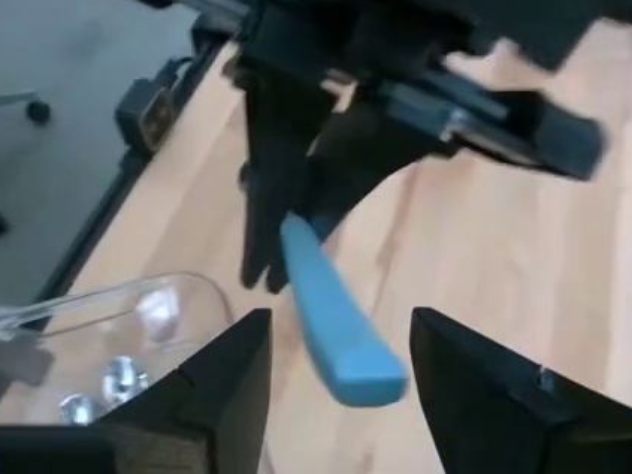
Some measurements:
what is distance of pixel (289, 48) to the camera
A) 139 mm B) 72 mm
A

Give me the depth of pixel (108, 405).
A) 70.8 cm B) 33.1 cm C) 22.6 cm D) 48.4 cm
B

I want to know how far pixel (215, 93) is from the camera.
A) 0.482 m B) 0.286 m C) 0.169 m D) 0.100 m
A

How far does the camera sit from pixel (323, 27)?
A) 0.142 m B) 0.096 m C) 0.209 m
A

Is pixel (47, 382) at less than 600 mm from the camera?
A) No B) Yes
B

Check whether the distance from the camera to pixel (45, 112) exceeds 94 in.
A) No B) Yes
A

